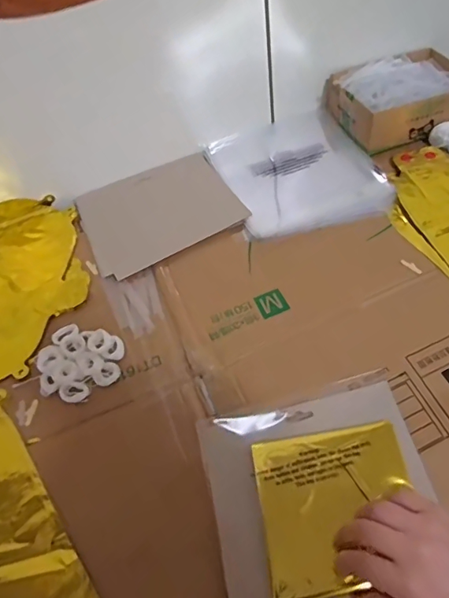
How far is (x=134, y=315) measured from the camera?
55.9cm

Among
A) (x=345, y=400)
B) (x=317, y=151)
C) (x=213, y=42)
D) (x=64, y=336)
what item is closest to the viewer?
(x=345, y=400)

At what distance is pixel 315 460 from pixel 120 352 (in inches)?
9.35

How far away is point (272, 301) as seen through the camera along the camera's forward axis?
55.0cm

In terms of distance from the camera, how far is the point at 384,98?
63.6 cm

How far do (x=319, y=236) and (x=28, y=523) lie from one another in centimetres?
43.2

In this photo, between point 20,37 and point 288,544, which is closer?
point 288,544

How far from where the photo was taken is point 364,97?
65.7 cm

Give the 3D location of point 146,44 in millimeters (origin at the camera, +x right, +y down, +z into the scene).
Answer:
(-106, -346, 619)

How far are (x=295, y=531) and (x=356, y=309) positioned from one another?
238mm

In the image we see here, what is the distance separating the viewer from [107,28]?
597 millimetres

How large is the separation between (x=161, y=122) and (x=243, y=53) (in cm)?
15.8

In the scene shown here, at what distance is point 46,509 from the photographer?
0.460 meters

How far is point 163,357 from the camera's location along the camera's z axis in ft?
1.740

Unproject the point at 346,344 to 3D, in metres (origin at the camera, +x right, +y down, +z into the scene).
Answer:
(0.134, 0.049, 0.514)

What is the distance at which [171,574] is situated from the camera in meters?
0.425

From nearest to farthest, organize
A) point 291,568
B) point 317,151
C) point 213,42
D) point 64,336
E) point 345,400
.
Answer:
1. point 291,568
2. point 345,400
3. point 64,336
4. point 213,42
5. point 317,151

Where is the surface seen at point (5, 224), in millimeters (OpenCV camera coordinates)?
(-306, -106, 678)

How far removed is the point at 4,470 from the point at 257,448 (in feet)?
0.801

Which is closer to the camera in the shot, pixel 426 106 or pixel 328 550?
pixel 328 550

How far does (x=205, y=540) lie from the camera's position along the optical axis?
1.428 ft

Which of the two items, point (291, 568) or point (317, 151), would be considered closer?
point (291, 568)

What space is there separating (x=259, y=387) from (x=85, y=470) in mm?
184
